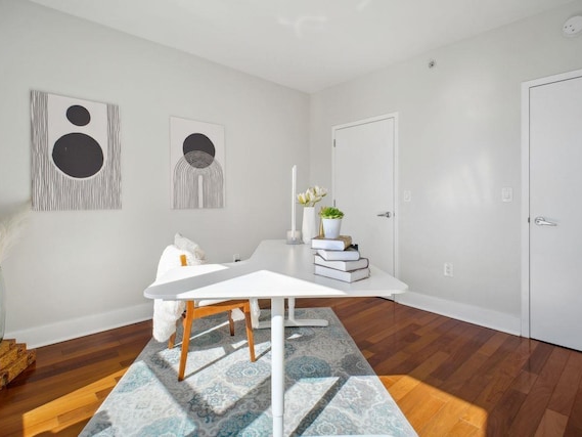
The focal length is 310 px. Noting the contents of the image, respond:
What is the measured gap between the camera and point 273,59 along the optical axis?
3215 mm

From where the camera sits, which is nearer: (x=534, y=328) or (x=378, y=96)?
(x=534, y=328)

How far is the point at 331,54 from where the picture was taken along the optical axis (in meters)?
3.13

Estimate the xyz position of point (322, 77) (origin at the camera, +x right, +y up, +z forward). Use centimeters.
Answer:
(37, 166, 369)

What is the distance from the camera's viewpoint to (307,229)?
2047mm

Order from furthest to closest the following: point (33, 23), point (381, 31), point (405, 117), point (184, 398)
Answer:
point (405, 117), point (381, 31), point (33, 23), point (184, 398)

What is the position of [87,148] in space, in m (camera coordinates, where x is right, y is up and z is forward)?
(-1.64, 0.56, 2.47)

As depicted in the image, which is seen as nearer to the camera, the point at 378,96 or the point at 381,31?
the point at 381,31

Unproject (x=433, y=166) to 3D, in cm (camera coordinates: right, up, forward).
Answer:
(139, 51, 311)

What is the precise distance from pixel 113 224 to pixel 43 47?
1.40 metres

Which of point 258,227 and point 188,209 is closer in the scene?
point 188,209

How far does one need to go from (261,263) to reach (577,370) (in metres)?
2.18

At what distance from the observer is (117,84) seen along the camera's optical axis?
8.59ft

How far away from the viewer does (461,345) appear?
2.39 m

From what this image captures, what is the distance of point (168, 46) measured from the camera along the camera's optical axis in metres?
2.91

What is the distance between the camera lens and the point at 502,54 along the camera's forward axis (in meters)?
2.66

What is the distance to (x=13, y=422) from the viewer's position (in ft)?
4.90

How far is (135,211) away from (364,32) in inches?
100

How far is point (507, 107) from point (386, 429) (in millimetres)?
2605

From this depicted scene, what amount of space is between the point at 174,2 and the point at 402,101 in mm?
2309

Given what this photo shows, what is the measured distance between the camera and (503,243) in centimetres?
270

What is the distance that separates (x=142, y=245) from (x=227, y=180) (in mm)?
1098

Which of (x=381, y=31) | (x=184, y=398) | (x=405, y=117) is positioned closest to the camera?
(x=184, y=398)
